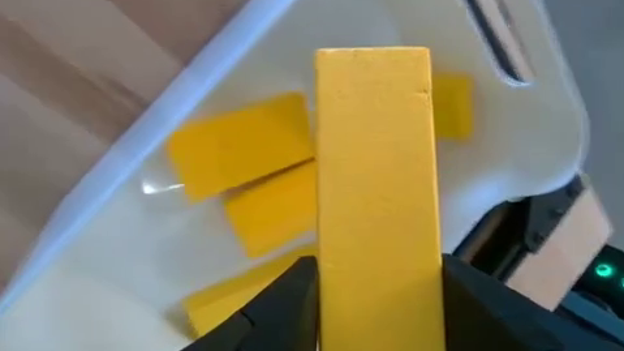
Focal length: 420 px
Which way is the glossy white plastic tray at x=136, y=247, left or right of the gripper jaws? left
How far back from the lens is the yellow bar block at x=381, y=305? Give it in mm. approximately 94 mm
From where this photo was taken, how far away is the glossy white plastic tray? Give it in mm. approximately 192 mm
